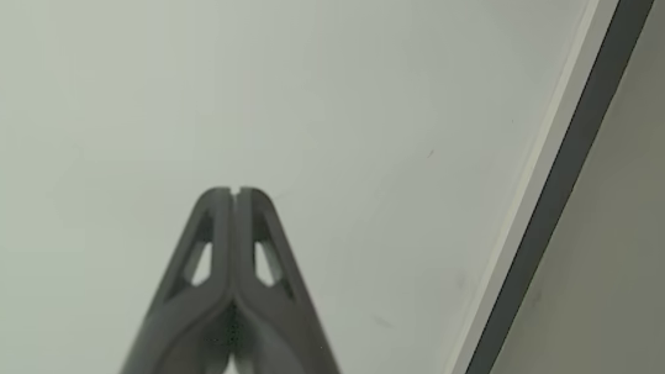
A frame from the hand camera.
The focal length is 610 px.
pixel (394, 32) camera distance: 61.0 cm
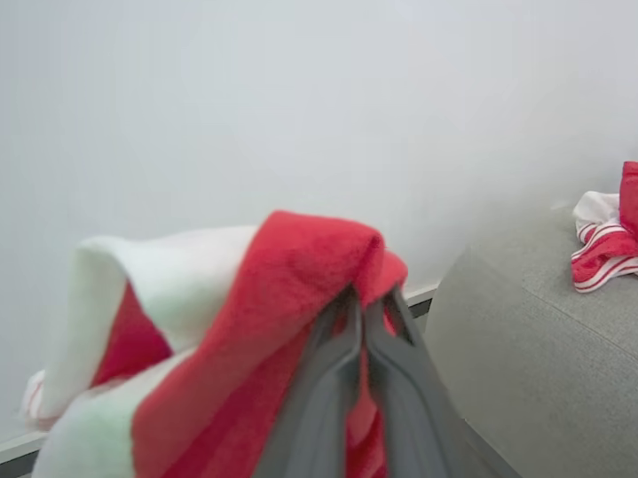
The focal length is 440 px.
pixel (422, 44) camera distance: 62.0 cm
